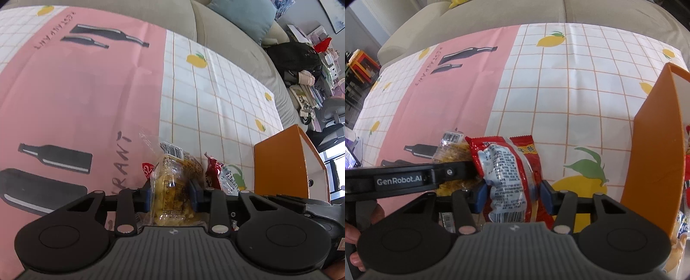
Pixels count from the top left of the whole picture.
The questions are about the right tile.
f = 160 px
### What's nearer the camera in this picture, the yellow bag at column 452, row 150 or the red snack packet at column 508, row 170?
The red snack packet.

### Kindly provide the distance between the red snack packet at column 508, row 170 and the yellow bag at column 452, row 150.
0.075 m.

### Taking the point at column 409, row 180 as the closer one, how much farther is the point at column 470, row 90?
0.195 m.

### dist the point at column 409, row 180 to the point at column 422, row 80?
0.372 m.

### I need to know: is the point at column 489, row 90 over 0.1 m from the camera?
Yep.

### Which object lies further away from the lens, the point at column 390, row 192 or the point at column 622, row 46?
The point at column 622, row 46.

### Roughly how far is the point at column 470, row 90 from the point at column 437, row 70 in the actual scene?
0.169 m.

### How far away does the point at column 437, row 70 sit from the point where this was shot?
0.354 m.

